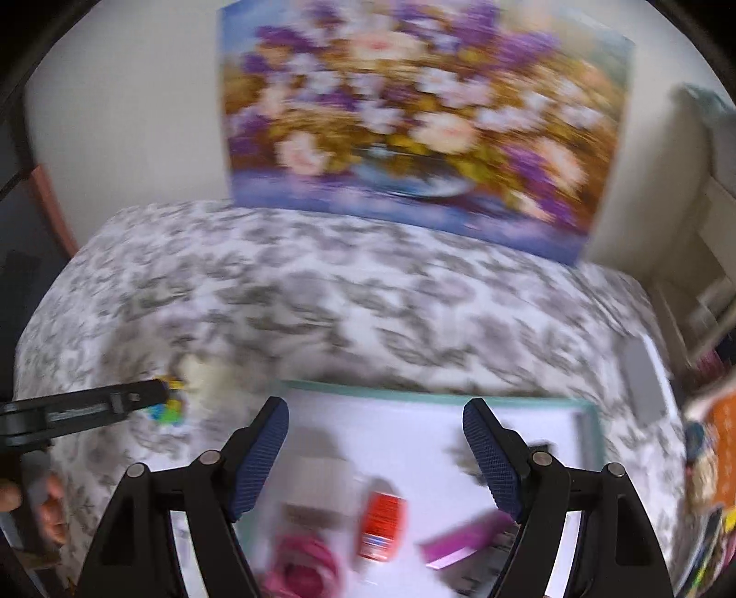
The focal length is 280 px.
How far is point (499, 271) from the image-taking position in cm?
33.7

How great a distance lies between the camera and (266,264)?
1.110 ft

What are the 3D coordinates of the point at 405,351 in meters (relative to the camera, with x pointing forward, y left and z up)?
(0.268, -0.031, -0.026)

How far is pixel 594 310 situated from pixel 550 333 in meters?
0.109

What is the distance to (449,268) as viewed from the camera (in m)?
0.335

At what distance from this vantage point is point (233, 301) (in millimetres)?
297

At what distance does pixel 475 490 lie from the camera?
0.616ft

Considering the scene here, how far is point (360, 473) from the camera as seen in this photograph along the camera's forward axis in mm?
198

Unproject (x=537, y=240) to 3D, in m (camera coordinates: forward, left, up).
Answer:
(0.345, -0.237, 0.120)

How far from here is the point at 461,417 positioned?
22.4 centimetres

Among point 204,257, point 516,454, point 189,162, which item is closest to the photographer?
point 516,454

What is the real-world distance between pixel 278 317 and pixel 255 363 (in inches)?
2.22

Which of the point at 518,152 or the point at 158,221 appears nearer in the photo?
the point at 518,152

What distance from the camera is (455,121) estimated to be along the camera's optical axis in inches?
10.68

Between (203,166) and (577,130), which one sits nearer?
(577,130)

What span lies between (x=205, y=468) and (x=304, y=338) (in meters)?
0.212

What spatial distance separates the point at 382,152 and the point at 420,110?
79mm
